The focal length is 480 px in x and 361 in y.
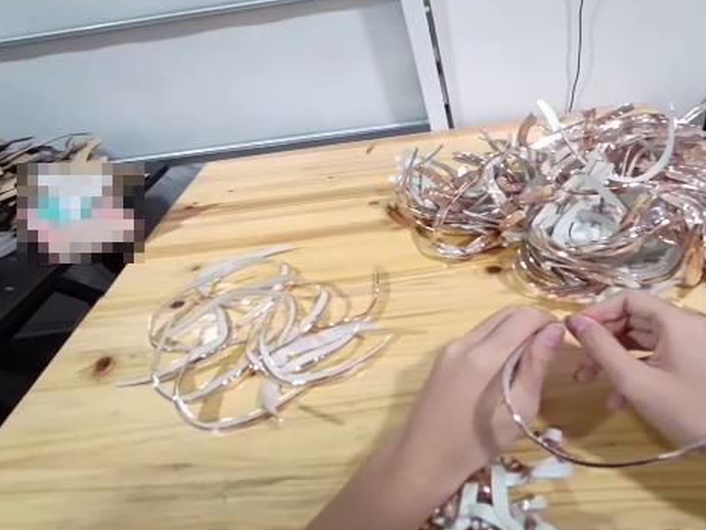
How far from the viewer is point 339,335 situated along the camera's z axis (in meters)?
0.458

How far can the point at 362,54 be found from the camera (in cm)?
72.0

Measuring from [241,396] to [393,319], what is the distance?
0.146 meters

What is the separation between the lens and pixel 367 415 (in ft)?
1.315

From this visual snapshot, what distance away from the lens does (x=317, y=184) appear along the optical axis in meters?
0.714

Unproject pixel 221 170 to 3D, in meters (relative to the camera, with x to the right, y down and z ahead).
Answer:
(-0.221, -0.214, 0.821)

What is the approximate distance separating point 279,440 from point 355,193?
40.3 centimetres

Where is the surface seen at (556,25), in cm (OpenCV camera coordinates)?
(29.8, -46.9, 60.5)

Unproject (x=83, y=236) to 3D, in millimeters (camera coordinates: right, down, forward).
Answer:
(-357, -57, 703)

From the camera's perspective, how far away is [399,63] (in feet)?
2.296

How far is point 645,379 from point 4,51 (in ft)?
3.519

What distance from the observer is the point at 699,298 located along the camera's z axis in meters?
0.394

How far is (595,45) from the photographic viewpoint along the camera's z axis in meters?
0.624

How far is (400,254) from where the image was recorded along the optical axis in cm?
53.9

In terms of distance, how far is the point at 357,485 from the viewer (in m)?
0.311
